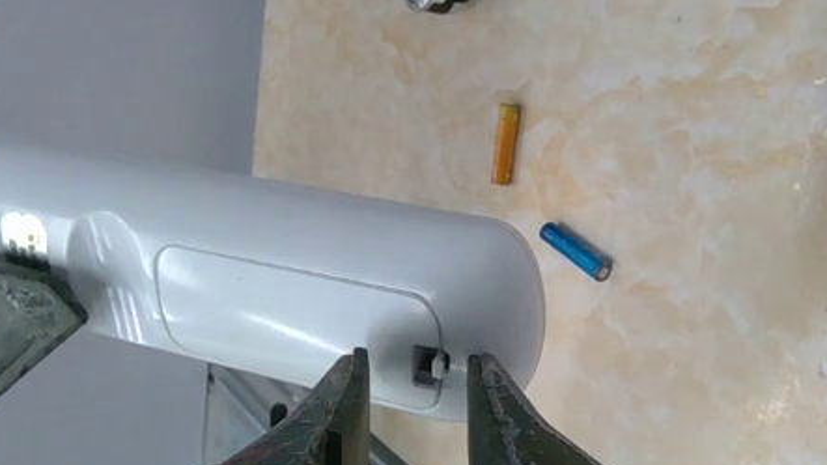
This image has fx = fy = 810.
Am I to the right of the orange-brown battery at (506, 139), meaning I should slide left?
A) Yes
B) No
B) No
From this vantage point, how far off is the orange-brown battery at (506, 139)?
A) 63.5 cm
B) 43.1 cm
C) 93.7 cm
B) 43.1 cm
